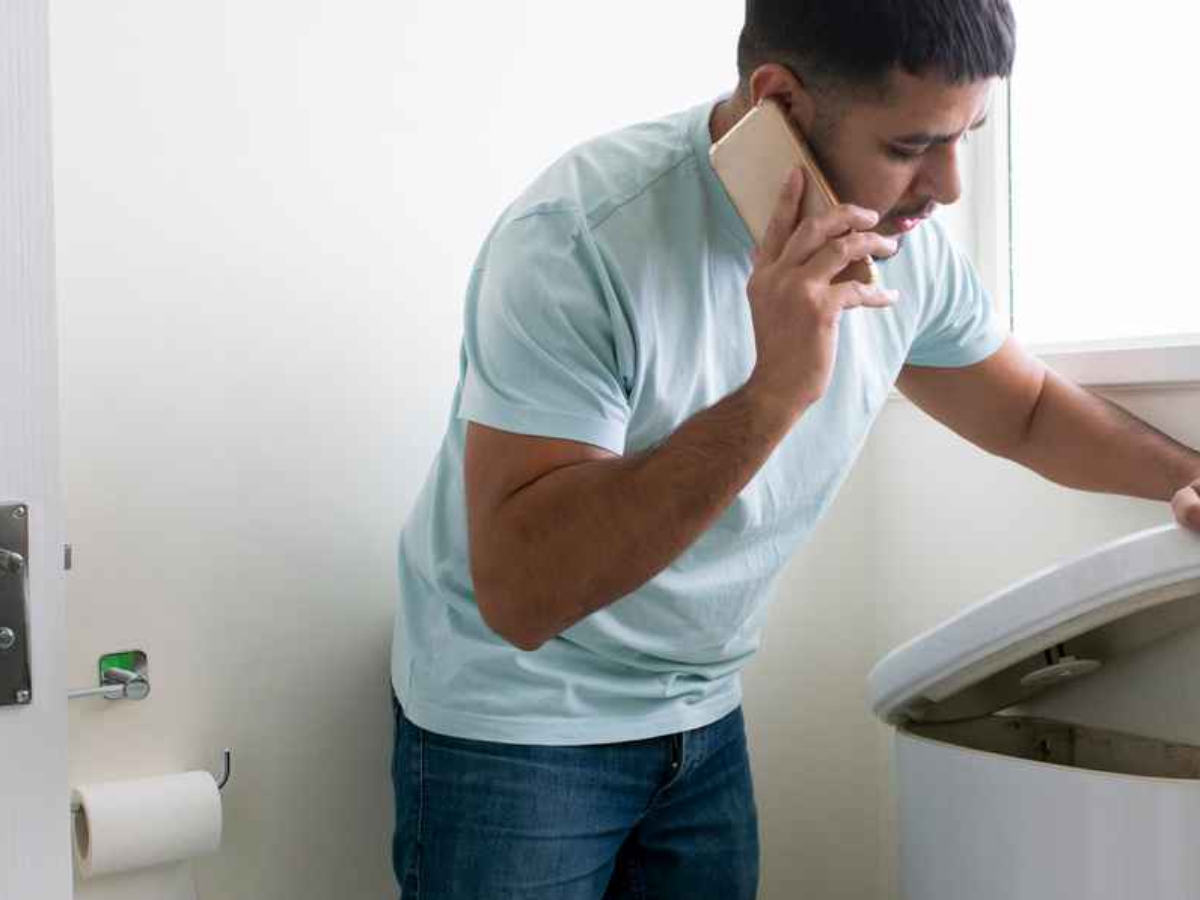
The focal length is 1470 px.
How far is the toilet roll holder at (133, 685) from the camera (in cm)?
122.8
